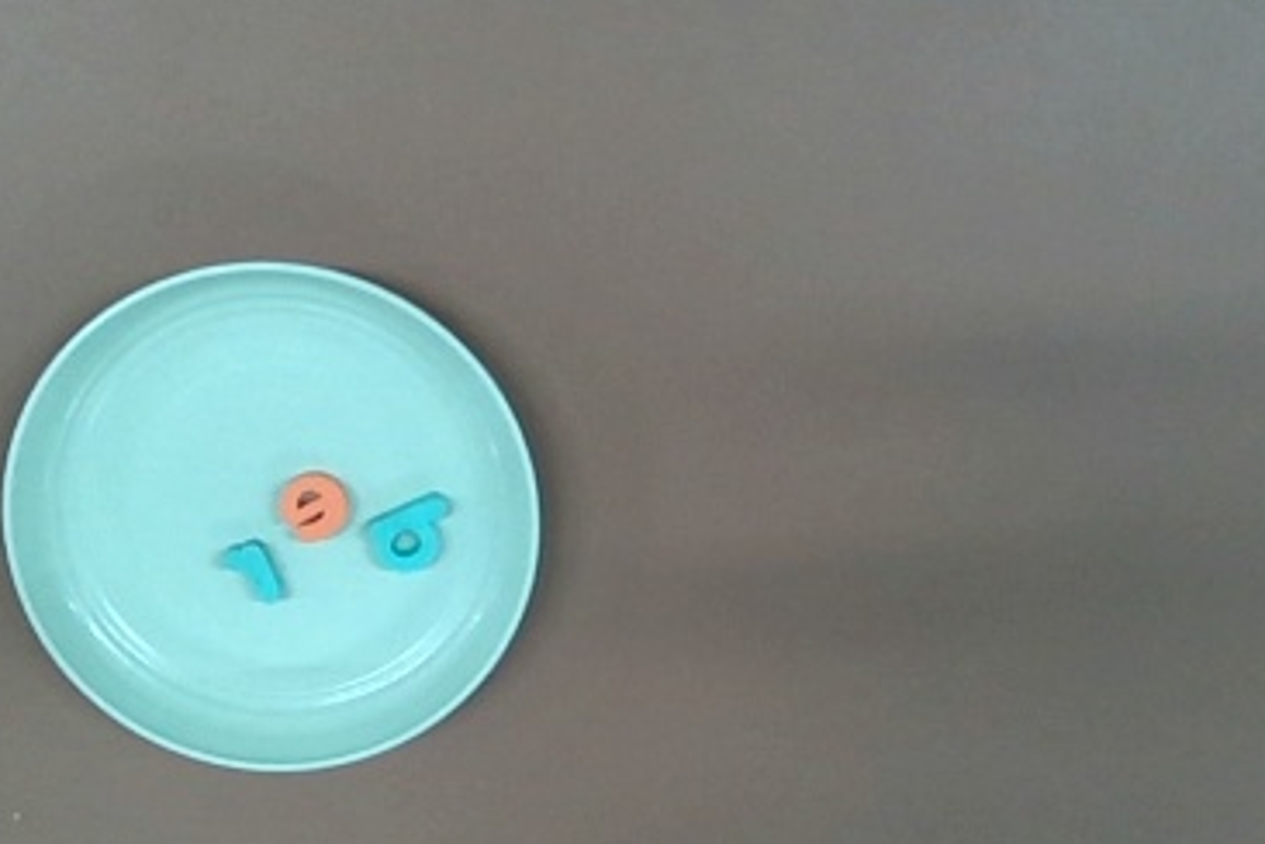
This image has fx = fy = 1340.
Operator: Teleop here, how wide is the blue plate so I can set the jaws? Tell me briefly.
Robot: Probably around 19.8 centimetres.
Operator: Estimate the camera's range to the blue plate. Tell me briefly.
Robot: Close to 51.4 centimetres.
